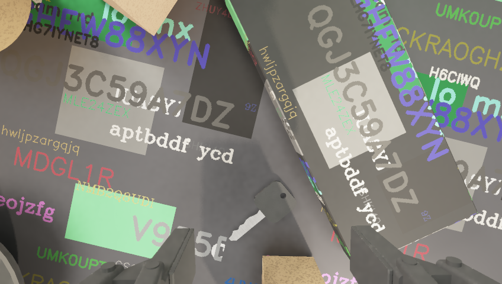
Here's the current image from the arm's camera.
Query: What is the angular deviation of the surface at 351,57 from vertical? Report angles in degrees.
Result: 90
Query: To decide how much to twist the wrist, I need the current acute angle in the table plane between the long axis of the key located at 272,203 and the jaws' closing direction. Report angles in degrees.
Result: 39
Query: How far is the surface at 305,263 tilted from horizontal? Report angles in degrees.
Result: 90
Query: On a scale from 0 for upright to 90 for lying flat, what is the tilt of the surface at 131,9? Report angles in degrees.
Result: 0
